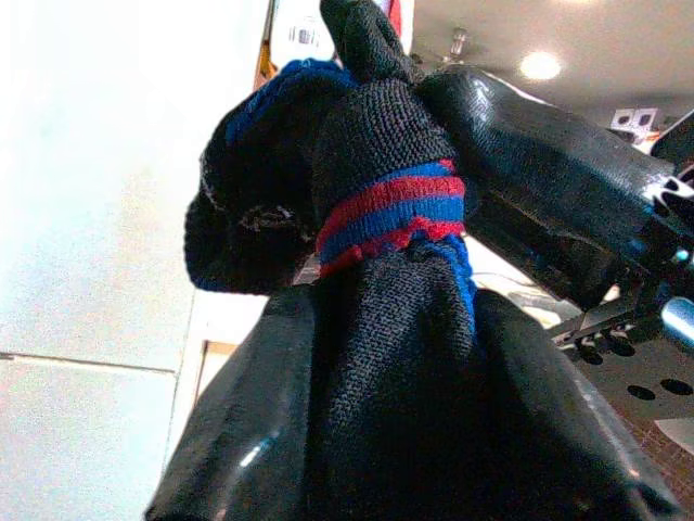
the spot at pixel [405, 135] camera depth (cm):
8.5
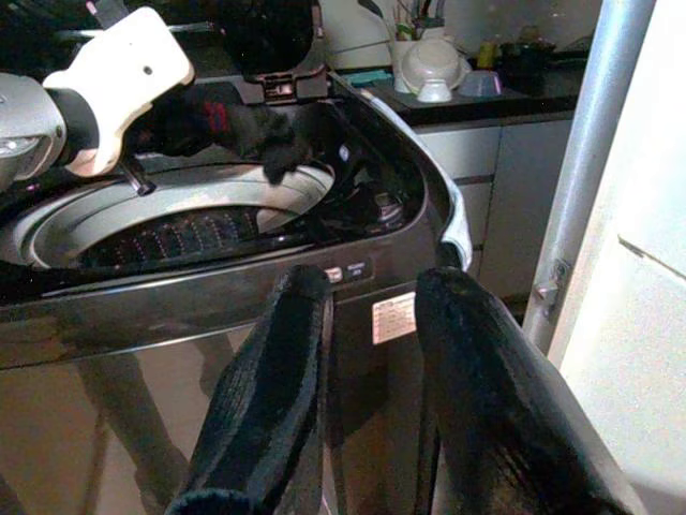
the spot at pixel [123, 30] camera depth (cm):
25.4
